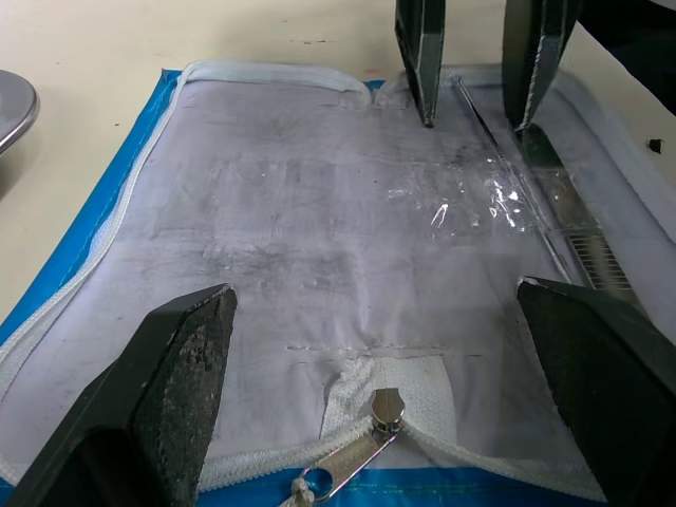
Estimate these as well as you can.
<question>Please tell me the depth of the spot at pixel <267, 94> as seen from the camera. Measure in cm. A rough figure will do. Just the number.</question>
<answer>18</answer>
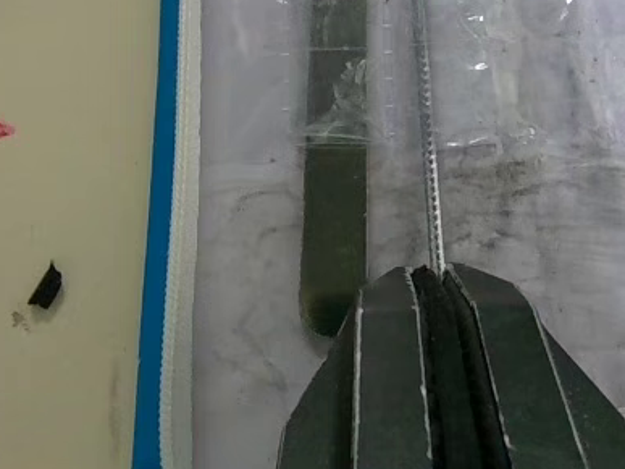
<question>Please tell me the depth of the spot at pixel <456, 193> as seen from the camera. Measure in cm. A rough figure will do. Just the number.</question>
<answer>11</answer>
